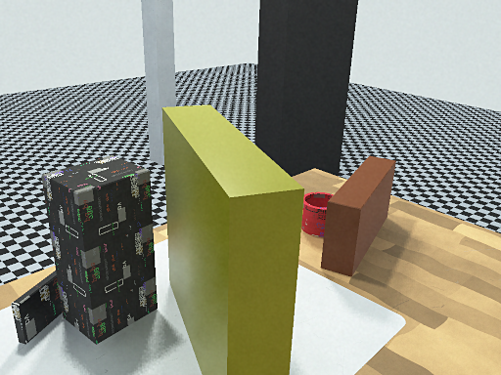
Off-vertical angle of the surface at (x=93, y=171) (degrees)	90
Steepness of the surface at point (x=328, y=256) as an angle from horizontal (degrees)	90
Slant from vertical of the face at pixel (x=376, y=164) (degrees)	90
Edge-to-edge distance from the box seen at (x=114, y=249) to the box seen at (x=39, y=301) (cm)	0.5
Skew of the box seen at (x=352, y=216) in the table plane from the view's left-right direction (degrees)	62
